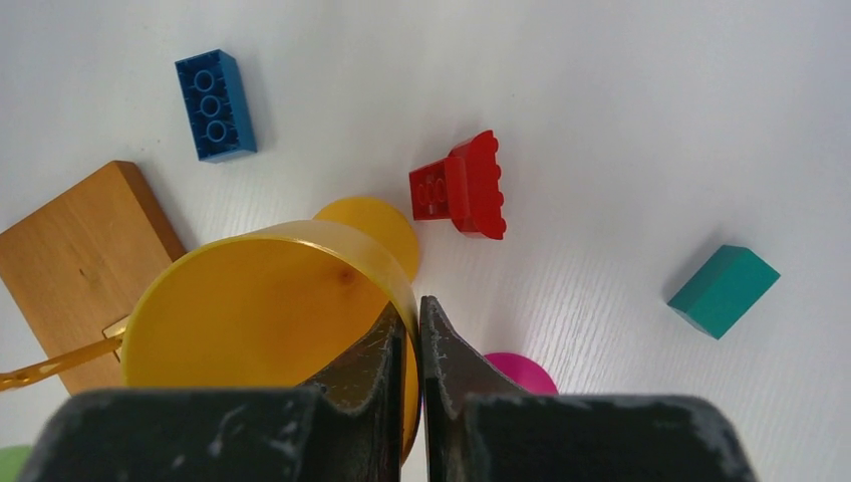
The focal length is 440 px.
### How far would I have to move to get from the blue brick at column 215, row 104 to the teal brick at column 723, row 292 in a straight line? In cm, please. Number only.
33.0

### How long is it, the teal brick at column 723, row 292? In cm, please. Number only.
5.2

### Find which of the blue brick at column 215, row 104 and the red brick at column 462, row 186 lies farther from the camera.
blue brick

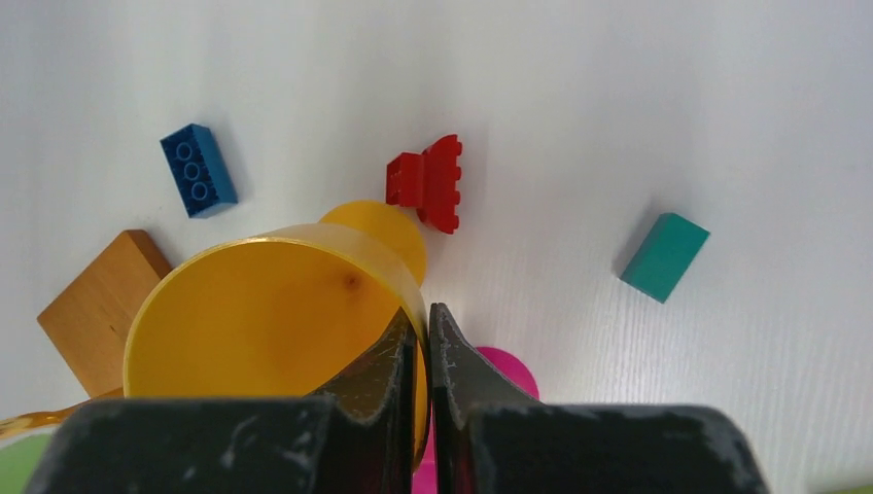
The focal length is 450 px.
### How far would I have to move to get from the red block at column 427, row 183 to the teal block at column 664, row 255 in a straight line? In cm, please. Number only.
15.0

### How long is it, the teal block at column 664, row 255? In cm, please. Number only.
4.9

